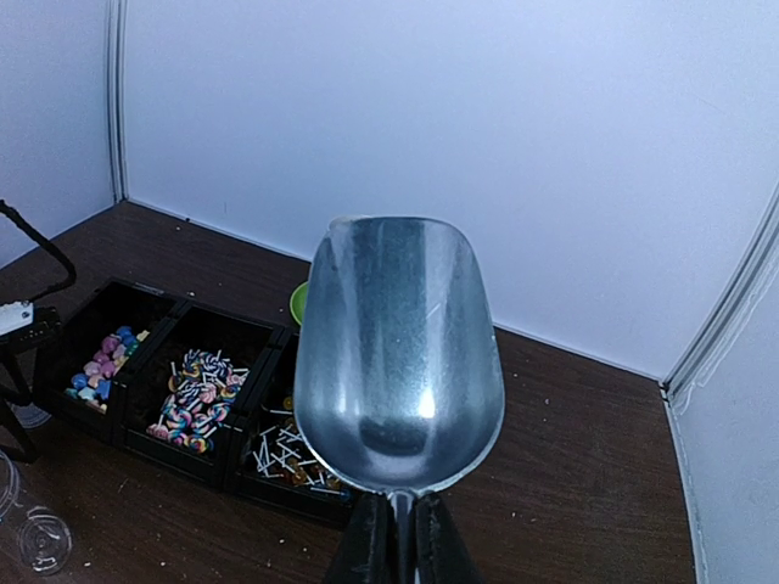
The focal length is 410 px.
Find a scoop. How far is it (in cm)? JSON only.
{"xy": [402, 402], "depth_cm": 12.8}
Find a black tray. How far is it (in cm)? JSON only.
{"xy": [119, 303], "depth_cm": 43.6}
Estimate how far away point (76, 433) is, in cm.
32.6
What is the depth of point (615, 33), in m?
0.41
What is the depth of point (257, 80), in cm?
57.9
